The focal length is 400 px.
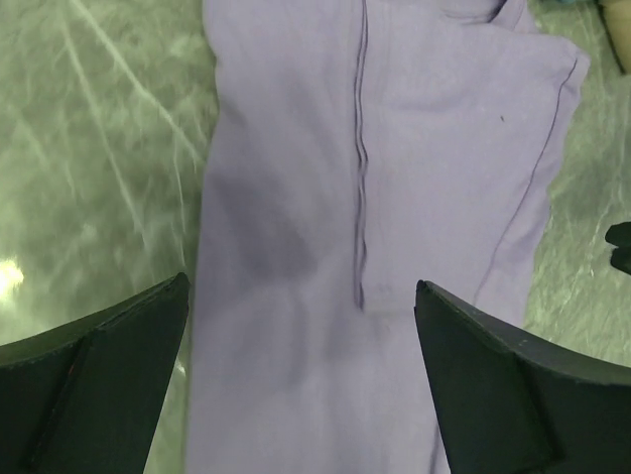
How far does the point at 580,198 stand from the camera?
356mm

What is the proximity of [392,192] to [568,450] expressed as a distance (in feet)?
0.653

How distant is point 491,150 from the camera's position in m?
0.295

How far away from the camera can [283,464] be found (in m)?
0.218

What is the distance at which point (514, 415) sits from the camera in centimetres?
7.4

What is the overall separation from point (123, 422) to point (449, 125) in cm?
25.6

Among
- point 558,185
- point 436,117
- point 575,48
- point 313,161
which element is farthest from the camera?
point 558,185

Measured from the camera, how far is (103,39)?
0.171m

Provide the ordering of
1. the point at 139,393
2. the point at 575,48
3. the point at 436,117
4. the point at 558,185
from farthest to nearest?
the point at 558,185
the point at 575,48
the point at 436,117
the point at 139,393

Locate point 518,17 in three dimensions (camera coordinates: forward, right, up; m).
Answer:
(0.291, 0.151, 0.163)

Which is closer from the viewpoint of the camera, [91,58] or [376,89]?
[91,58]

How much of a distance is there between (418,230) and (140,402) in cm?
19.9

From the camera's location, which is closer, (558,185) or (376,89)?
(376,89)

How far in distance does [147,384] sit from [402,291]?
17.7cm

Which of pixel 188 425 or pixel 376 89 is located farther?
pixel 376 89

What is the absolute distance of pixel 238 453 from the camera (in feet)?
0.674

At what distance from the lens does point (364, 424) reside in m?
0.244

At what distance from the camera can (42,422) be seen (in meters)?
0.071

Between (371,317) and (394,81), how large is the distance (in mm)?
149

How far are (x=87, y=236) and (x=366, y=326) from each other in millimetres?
159

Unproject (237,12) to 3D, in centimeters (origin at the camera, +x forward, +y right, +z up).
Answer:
(19.8, -3.9, 11.3)

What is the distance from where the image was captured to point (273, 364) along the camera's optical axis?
0.213 meters

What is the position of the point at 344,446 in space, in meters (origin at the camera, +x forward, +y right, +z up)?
(0.238, 0.018, -0.127)
